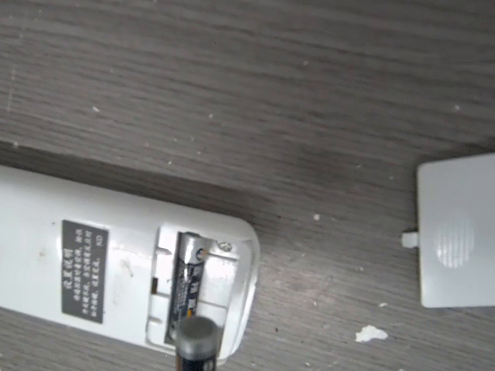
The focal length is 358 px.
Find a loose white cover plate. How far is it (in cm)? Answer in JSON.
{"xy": [481, 231], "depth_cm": 11.1}
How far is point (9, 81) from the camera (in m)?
0.130
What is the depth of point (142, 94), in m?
0.122
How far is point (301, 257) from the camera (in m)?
0.131
